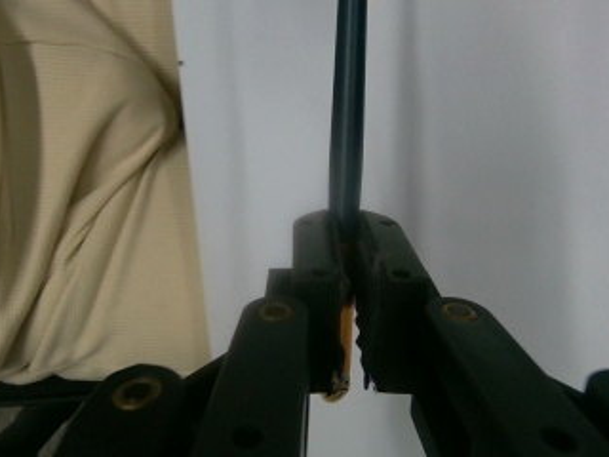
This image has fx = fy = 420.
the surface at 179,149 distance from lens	294 mm
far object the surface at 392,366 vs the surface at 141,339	The surface at 141,339
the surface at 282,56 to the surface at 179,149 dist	123 mm
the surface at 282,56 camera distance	203 mm
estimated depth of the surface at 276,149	206 mm
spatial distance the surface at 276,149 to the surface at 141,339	158 mm
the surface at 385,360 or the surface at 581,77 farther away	The surface at 581,77
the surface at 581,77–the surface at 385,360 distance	193 mm
